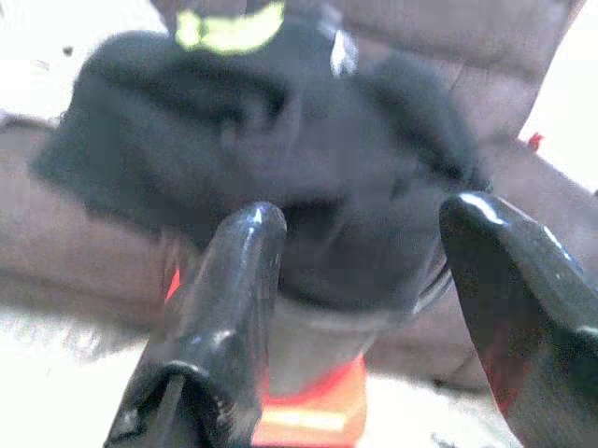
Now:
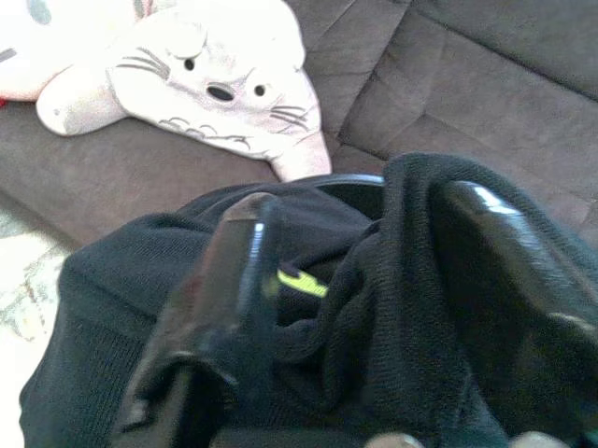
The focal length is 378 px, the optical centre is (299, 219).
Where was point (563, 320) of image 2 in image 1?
on the gripper
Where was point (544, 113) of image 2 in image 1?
[376, 55]
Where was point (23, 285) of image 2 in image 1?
out of view
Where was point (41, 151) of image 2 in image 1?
out of view
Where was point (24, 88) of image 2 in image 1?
out of view
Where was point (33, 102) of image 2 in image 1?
out of view
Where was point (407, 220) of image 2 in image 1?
moved
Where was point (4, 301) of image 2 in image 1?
out of view
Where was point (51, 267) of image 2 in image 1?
out of view
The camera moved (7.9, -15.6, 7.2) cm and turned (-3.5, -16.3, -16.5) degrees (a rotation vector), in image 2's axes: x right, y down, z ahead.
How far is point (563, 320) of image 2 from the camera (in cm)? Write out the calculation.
Match in image 1: it moves with the camera, so can't triangulate
Estimated depth ≈ 5.5 cm
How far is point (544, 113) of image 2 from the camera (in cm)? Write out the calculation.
Match in image 1: (376, 55)
Lens distortion: small
Without the rotation = (376, 55) rotated by (3.5, 16.3, 16.5) degrees = (558, 54)
Parallax in y = 54 − 113 = -59 px
Pixels from centre = 54 − 219 = -165 px
Depth = (focal length × move down − pixels from centre × move ahead) / parallax = (378 × (-15.6) − (-165) × 7.2) / (-59) = (-5896.8 − (-1188)) / (-59) = -4708.8 / (-59) = 79.8 cm
